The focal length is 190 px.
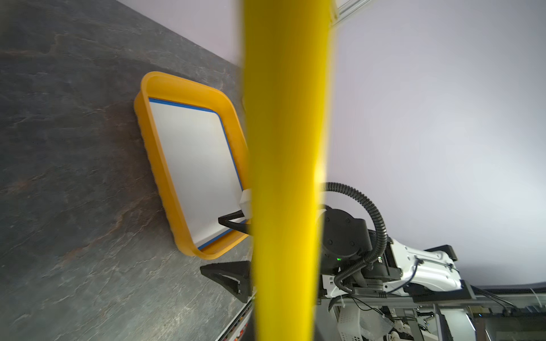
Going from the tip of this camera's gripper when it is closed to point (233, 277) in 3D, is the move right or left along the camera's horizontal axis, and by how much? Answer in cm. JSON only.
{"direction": "left", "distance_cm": 5.2}

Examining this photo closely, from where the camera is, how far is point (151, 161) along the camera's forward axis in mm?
356

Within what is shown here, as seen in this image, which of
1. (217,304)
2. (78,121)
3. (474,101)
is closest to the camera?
(78,121)

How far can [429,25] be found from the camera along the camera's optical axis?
2.074 feet

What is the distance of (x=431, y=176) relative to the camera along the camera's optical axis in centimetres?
67.6

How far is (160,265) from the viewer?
13.23 inches

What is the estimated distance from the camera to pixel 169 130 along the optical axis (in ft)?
1.368

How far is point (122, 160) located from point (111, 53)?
0.676 ft

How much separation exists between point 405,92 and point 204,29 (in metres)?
0.698

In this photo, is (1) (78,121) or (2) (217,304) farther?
(2) (217,304)

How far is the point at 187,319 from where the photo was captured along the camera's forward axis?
34.7 centimetres

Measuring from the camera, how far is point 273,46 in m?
0.042

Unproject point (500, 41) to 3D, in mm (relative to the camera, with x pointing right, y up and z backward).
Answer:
(668, 354, -567)

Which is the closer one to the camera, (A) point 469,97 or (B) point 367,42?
(A) point 469,97

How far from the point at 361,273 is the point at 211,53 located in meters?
0.716

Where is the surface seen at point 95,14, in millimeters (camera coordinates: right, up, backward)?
(-346, 277, -369)

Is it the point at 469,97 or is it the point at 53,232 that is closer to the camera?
the point at 53,232

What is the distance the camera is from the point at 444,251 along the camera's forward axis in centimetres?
36.3

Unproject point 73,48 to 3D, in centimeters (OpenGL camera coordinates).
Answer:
(-34.0, 18.9, -32.1)

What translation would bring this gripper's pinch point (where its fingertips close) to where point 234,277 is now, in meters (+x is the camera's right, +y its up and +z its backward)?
(-0.050, -0.076, -0.140)

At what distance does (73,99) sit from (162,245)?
264mm

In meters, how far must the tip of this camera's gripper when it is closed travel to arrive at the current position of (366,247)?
0.154

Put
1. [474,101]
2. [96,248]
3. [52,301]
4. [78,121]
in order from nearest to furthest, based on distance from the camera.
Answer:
[52,301]
[96,248]
[78,121]
[474,101]

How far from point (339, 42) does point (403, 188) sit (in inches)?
22.75

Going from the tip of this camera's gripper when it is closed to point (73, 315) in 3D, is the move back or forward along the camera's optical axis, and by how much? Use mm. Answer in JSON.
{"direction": "forward", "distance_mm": 145}

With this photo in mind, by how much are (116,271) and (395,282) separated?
0.404m

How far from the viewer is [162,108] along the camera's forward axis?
417 millimetres
